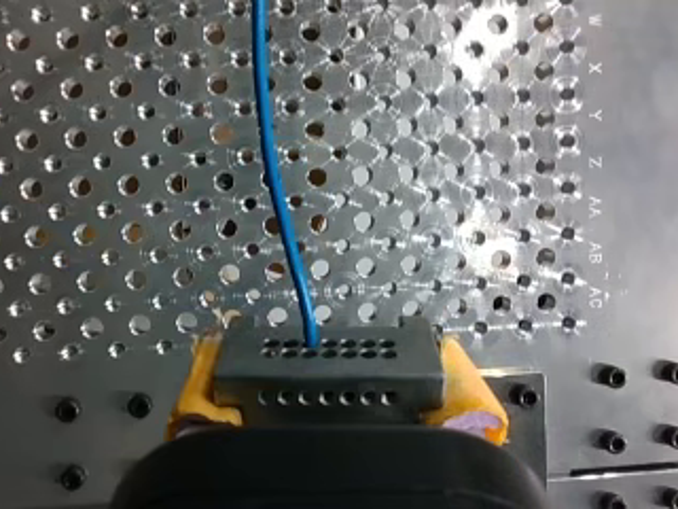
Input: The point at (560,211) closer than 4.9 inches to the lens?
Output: No.
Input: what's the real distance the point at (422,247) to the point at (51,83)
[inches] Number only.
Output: 6.7
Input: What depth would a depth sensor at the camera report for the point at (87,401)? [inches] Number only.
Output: 10.8
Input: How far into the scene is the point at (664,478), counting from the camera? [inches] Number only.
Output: 11.8
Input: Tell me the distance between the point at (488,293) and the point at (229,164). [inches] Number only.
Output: 5.0
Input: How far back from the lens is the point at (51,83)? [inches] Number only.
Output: 10.4
